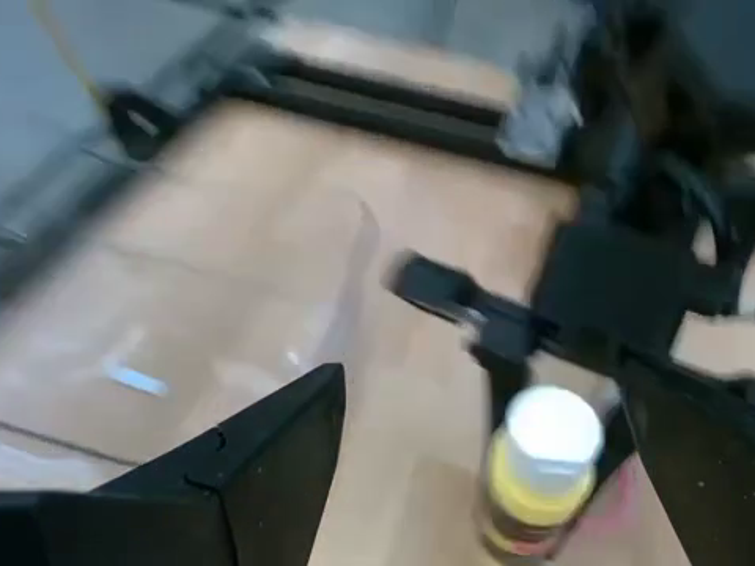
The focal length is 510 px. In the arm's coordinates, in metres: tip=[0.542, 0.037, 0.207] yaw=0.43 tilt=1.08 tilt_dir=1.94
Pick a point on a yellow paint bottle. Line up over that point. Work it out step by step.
Yellow paint bottle: at (546, 445)
Where the gripper would land: below the image
Offset right in the image ≈ 0.031 m
Offset up in the image ≈ 0.011 m
Image right, in the arm's axes = (cos(yaw), sin(yaw)) = (cos(0.43), sin(0.43)) = (0.909, 0.417)
Image up, in the arm's axes = (-sin(yaw), cos(yaw)) = (-0.417, 0.909)
Move = offset right × image right + offset up × image up = 0.031 × (0.909, 0.417) + 0.011 × (-0.417, 0.909) = (0.024, 0.023) m
New position = tip + move = (0.542, 0.037) + (0.024, 0.023) = (0.566, 0.060) m
Length of the move = √(0.024² + 0.023²) = 0.033 m
Lined up to begin with (within 0.02 m)? 0.033 ≥ 0.02, so no
